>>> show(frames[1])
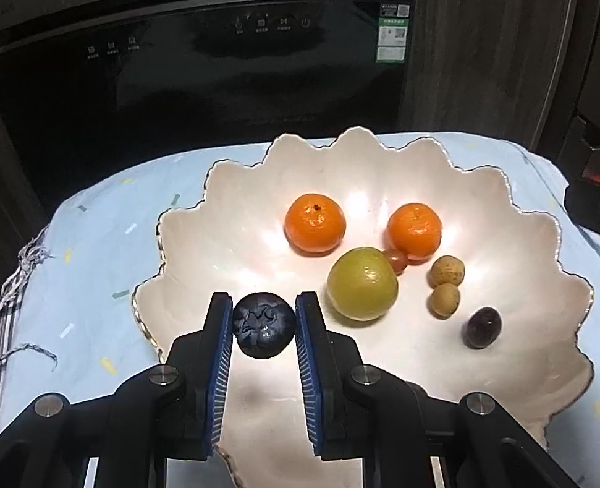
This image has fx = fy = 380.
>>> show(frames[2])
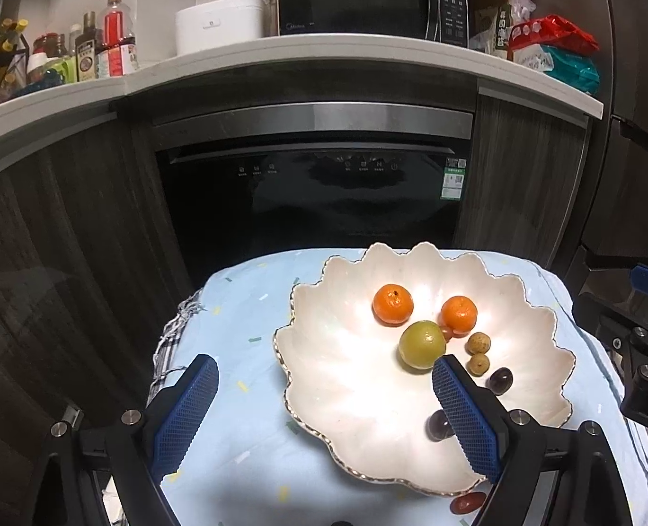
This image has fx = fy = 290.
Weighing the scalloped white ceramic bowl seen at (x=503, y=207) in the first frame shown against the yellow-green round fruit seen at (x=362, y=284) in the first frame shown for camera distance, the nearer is the yellow-green round fruit.
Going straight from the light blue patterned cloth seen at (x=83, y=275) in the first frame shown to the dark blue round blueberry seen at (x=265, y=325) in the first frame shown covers 23.2 cm.
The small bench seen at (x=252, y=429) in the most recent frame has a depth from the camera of 22.3 cm.
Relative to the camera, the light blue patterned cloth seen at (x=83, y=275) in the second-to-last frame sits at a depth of 27.6 cm.
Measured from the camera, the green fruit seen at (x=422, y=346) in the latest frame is 24.7 cm away.
